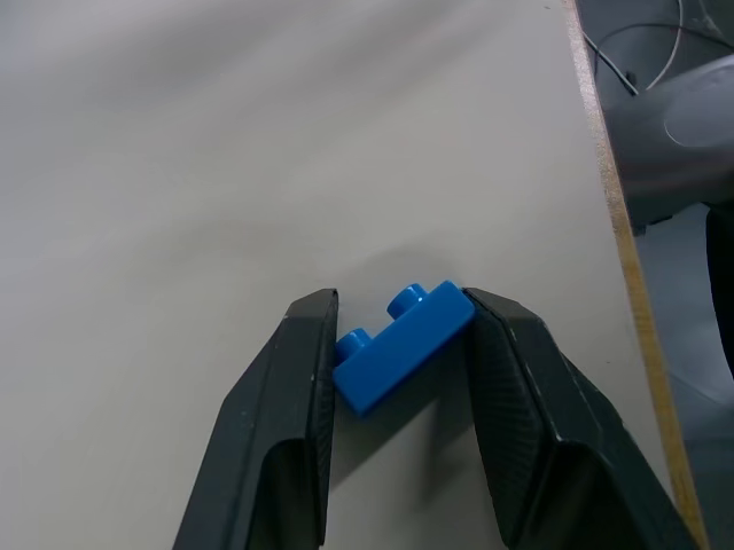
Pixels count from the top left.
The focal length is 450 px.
Find the depth of the blue block at pixel (403, 344).
(A) 2 cm
(B) 1 cm
(C) 4 cm
(D) 9 cm
D
Depth of the spot at pixel (209, 265) from the viewer?
(A) 6 cm
(B) 23 cm
(C) 12 cm
C
distance camera the spot at pixel (686, 91)
(A) 100 cm
(B) 55 cm
(C) 31 cm
(D) 17 cm
C
Please determine how far apart the blue block at pixel (403, 344) and the spot at pixel (428, 267) are.
(A) 8 cm
(B) 1 cm
(C) 2 cm
(D) 4 cm
C
Compute the depth of the spot at pixel (428, 267) in camera coordinates.
(A) 28 cm
(B) 17 cm
(C) 11 cm
C
which is deeper the spot at pixel (302, 354) or the spot at pixel (398, 198)
(A) the spot at pixel (302, 354)
(B) the spot at pixel (398, 198)
B
Please estimate how far the spot at pixel (374, 295) lies from the spot at pixel (686, 91).
(A) 88 cm
(B) 54 cm
(C) 144 cm
(D) 33 cm
D
